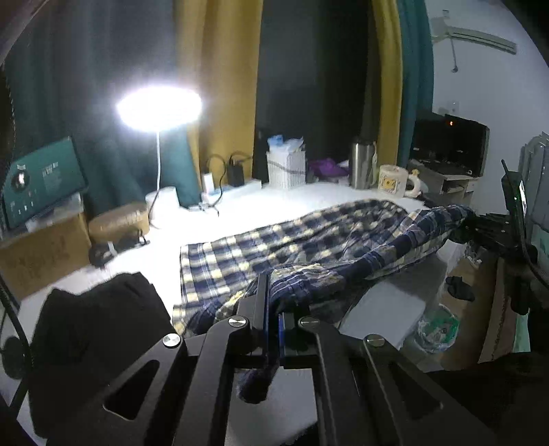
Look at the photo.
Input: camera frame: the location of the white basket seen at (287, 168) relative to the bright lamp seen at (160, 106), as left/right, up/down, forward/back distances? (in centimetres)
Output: right by 25.6 cm, down by 5.2 cm and forward by 30.8 cm
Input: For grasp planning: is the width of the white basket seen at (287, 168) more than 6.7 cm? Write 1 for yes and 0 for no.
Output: 1
